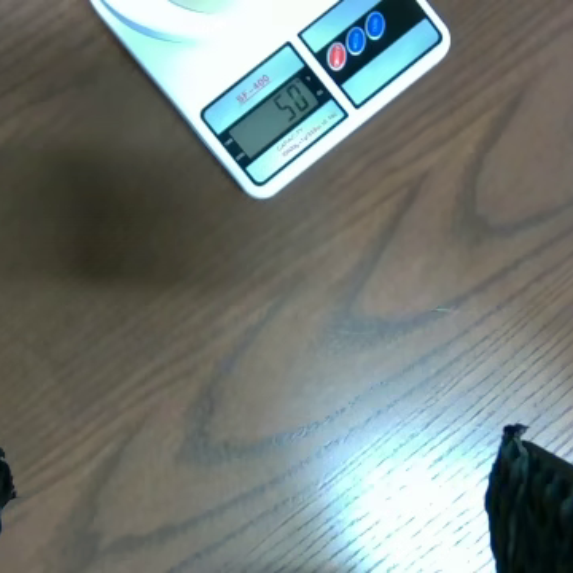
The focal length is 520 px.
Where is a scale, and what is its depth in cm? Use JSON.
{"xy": [276, 70], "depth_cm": 29.7}
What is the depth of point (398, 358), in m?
0.300
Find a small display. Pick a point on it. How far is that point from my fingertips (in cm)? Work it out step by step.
Where the fingertips would meet: at (245, 470), depth: about 9.5 cm
Small display: at (290, 104), depth: about 29.7 cm
Ahead = object depth - fingertip depth = 29.7 - 9.5 = 20.2 cm
Right of the fingertips: about 2.4 cm
Down from the fingertips: about -13.9 cm
Distance = sqrt(ahead^2 + right^2 + down^2) = sqrt(20.2^2 + 2.4^2 + (-13.9)^2) = 24.6 cm
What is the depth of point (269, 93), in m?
0.297
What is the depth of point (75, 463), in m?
0.303
